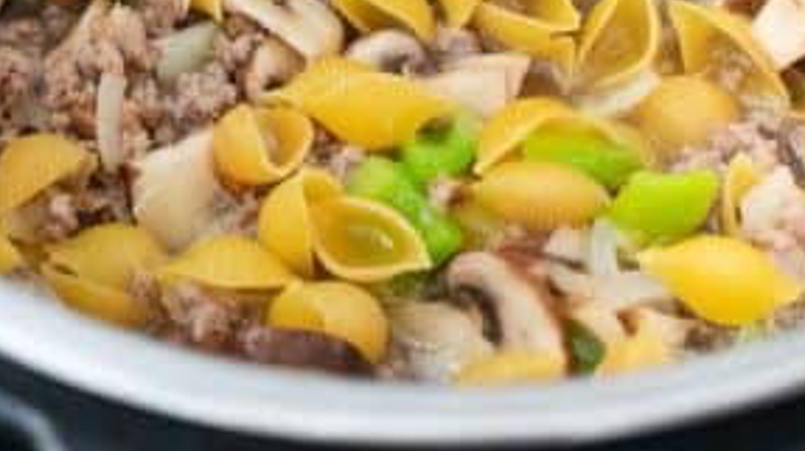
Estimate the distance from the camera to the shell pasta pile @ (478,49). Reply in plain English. Its depth is about 0.628 m.
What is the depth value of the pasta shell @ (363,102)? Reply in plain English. Around 0.604 m.
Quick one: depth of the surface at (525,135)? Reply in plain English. It's about 0.603 m away.
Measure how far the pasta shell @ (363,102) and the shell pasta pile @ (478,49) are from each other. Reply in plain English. Best guess: 0.030 m.
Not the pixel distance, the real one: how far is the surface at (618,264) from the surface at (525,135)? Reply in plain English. Approximately 0.024 m.
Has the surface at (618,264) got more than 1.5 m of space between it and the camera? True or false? False.
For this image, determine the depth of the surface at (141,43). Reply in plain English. 0.622 m, roughly.
